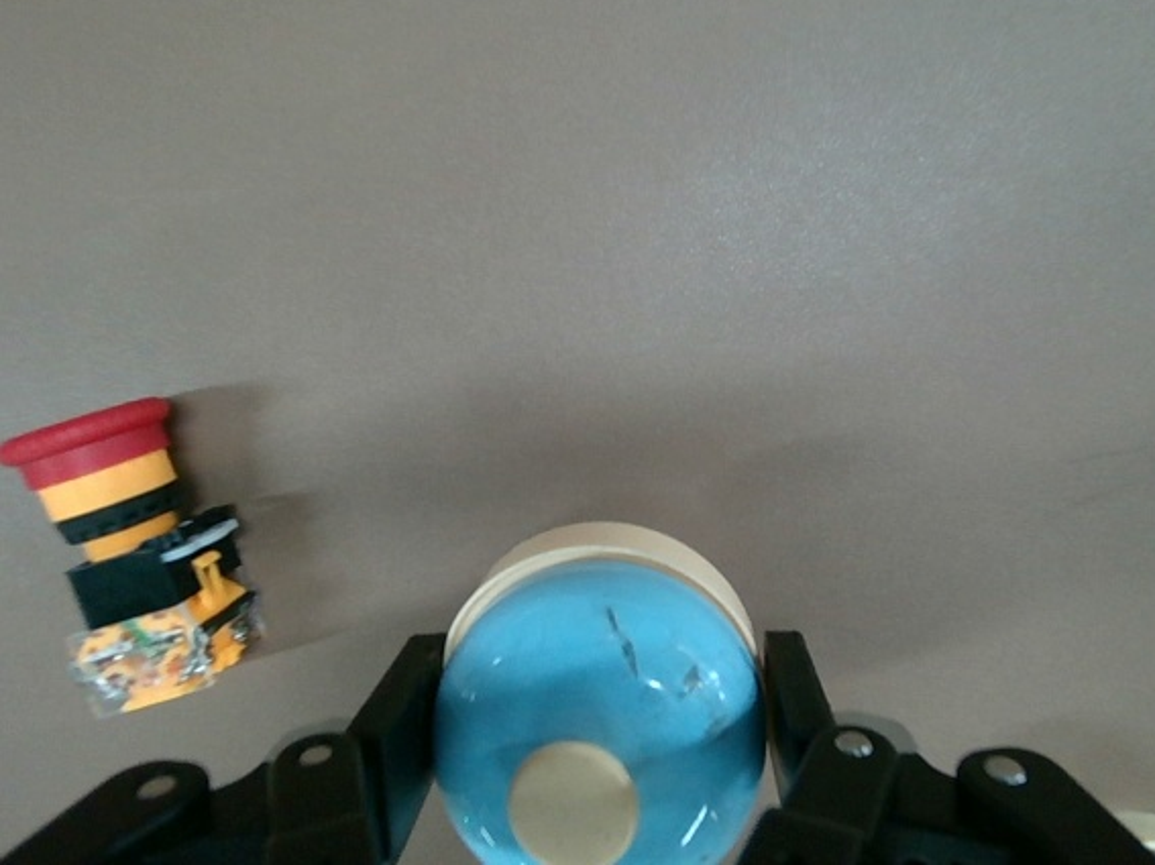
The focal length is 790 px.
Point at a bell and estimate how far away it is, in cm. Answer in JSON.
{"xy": [601, 705], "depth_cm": 12.2}
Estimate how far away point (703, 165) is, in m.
0.212
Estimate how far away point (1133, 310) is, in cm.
20.9
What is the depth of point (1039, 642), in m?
0.217
